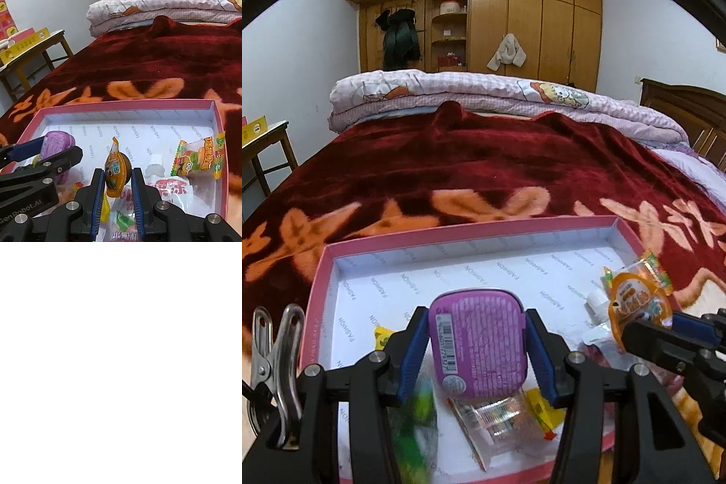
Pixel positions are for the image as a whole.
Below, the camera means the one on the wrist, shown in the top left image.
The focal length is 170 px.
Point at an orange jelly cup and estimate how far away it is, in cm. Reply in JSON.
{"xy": [117, 173], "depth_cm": 11.2}
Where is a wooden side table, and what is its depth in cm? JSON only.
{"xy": [30, 54], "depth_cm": 100.1}
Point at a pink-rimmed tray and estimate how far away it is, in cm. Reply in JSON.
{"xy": [127, 104], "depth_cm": 22.3}
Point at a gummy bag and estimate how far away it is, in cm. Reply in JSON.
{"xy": [201, 158], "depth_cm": 13.8}
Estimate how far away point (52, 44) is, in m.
1.16
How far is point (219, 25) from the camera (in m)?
0.58
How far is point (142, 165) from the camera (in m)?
0.18
